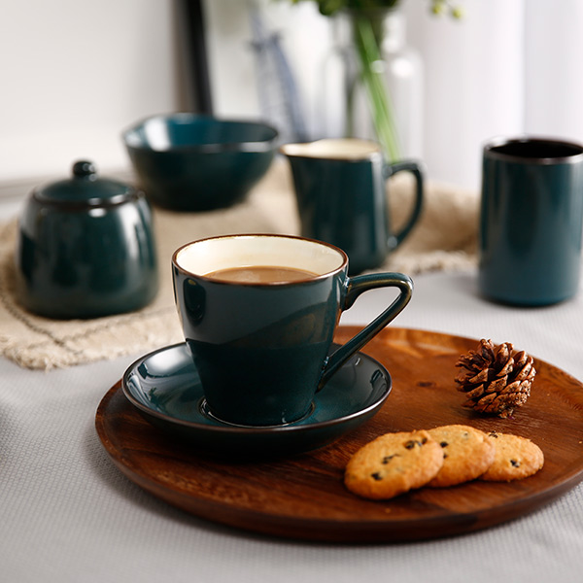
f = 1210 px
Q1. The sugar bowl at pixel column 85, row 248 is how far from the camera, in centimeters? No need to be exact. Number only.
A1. 81

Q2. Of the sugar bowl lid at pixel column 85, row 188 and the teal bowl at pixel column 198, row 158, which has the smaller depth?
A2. sugar bowl lid

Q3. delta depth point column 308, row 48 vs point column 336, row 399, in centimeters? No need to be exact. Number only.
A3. 58

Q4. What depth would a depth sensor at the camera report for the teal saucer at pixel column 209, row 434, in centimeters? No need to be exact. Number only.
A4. 60

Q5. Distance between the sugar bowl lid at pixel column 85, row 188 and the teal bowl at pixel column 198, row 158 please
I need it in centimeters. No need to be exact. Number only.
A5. 16

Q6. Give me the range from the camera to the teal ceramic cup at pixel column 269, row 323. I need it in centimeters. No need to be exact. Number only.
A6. 61

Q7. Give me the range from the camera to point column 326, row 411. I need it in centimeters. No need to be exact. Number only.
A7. 65

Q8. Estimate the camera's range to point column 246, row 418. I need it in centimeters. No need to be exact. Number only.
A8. 64

